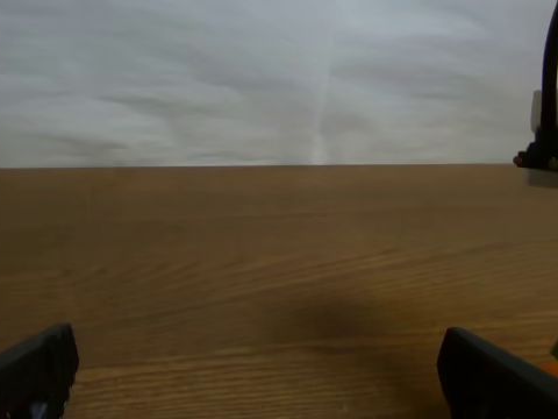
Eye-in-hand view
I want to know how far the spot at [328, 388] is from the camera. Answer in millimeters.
About 291 millimeters

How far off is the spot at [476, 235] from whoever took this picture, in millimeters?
About 529 millimeters

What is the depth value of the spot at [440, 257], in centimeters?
About 47.1 centimeters

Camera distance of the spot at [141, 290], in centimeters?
About 35.9 centimeters

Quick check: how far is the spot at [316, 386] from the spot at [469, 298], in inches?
About 8.3 inches

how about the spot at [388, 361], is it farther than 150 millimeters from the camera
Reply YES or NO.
YES

